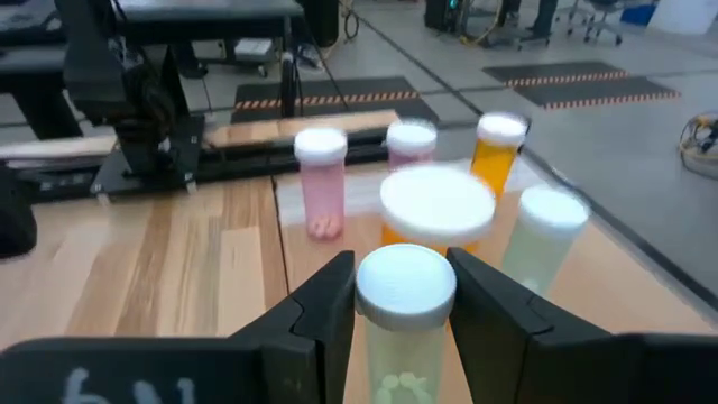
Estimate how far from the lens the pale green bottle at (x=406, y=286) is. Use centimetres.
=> 9.2 cm
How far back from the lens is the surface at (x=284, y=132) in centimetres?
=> 62.9 cm
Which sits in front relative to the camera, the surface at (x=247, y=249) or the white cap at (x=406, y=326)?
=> The white cap at (x=406, y=326)
